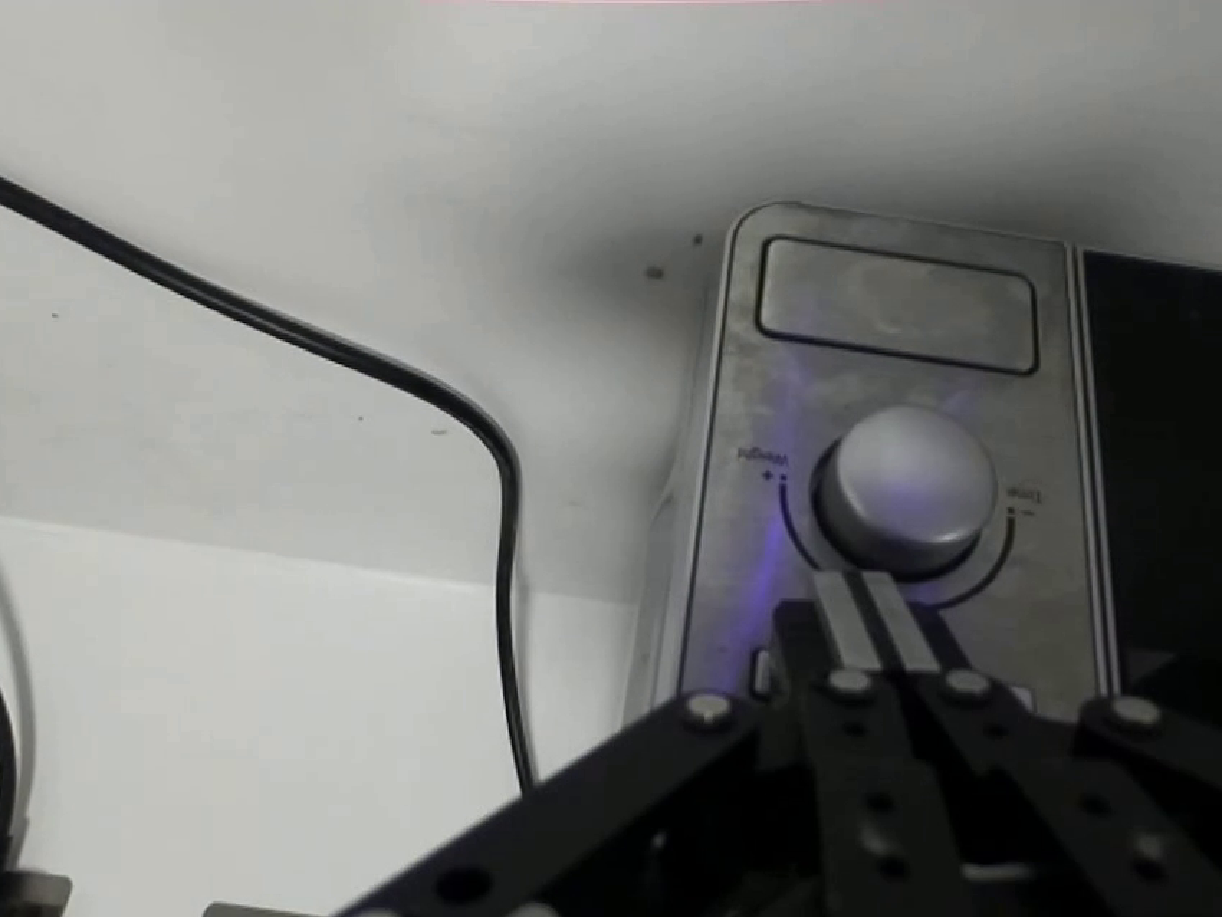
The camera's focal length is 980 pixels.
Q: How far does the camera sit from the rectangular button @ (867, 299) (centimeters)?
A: Approximately 20.9 cm.
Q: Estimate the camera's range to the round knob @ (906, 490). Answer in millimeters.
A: Approximately 178 mm.
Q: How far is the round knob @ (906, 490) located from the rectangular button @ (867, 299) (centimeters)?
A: Approximately 5.2 cm.
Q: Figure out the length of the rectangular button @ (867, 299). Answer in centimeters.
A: Approximately 5.9 cm.
